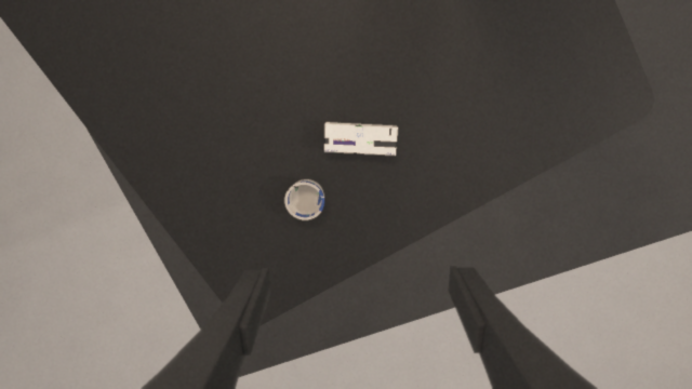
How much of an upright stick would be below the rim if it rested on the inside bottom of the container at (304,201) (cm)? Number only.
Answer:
1.6
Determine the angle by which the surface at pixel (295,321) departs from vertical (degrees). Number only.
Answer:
90
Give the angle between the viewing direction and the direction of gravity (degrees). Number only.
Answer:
16
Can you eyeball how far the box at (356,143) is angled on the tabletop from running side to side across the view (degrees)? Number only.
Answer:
3
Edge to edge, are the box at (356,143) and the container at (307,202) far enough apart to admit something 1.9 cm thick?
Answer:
Yep
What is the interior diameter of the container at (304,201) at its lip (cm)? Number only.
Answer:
3.4
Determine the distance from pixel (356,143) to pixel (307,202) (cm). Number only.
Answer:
8.1
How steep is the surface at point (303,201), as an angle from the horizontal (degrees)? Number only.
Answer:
0
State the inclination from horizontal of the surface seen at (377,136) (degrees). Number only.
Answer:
0
